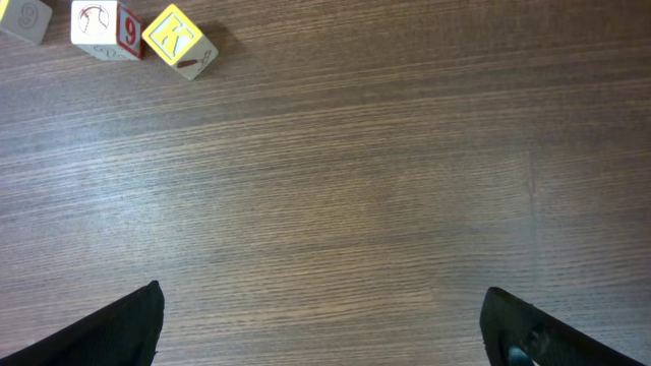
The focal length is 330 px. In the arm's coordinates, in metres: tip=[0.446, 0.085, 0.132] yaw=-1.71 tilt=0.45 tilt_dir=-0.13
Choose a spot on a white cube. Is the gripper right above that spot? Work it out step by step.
White cube: pixel (105, 24)
Spot straight below the gripper: (324, 235)
Gap right in the image ≈ -0.144 m
Gap up in the image ≈ 0.139 m
Image right, in the arm's axes = (cos(yaw), sin(yaw)) = (cos(-1.71), sin(-1.71)) = (-0.139, -0.990)
Image up, in the arm's axes = (-sin(yaw), cos(yaw)) = (0.990, -0.139)
Move = gap right · image right + gap up · image up = -0.144 · (-0.139, -0.990) + 0.139 · (0.990, -0.139) = (0.158, 0.123) m
Target = tip + move = (0.446, 0.085) + (0.158, 0.123) = (0.604, 0.208) m
Distance to move = √(0.158² + 0.123²) = 0.200 m
Lined up (within 0.02 m)? 0.200 ≥ 0.02, so no
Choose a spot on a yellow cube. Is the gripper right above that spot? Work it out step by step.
Yellow cube: pixel (173, 36)
Spot straight below the gripper: (324, 235)
Gap right in the image ≈ -0.098 m
Gap up in the image ≈ 0.132 m
Image right, in the arm's axes = (cos(yaw), sin(yaw)) = (cos(-1.71), sin(-1.71)) = (-0.139, -0.990)
Image up, in the arm's axes = (-sin(yaw), cos(yaw)) = (0.990, -0.139)
Move = gap right · image right + gap up · image up = -0.098 · (-0.139, -0.990) + 0.132 · (0.990, -0.139) = (0.144, 0.079) m
Target = tip + move = (0.446, 0.085) + (0.144, 0.079) = (0.590, 0.164) m
Distance to move = √(0.144² + 0.079²) = 0.164 m
Lined up (within 0.02 m)? 0.164 ≥ 0.02, so no
